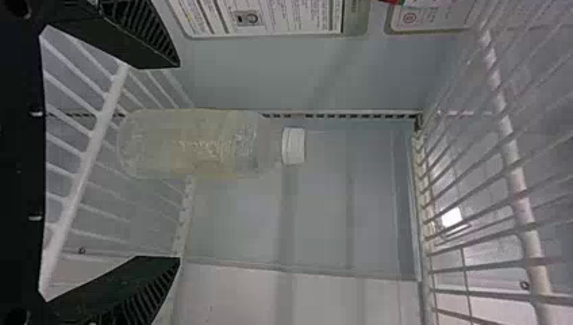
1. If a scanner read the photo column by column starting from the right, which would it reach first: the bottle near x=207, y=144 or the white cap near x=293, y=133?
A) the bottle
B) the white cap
B
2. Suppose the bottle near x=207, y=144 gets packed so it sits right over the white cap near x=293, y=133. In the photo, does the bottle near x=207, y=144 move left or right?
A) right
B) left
A
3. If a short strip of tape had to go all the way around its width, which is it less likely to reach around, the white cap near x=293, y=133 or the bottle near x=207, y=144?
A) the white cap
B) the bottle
B
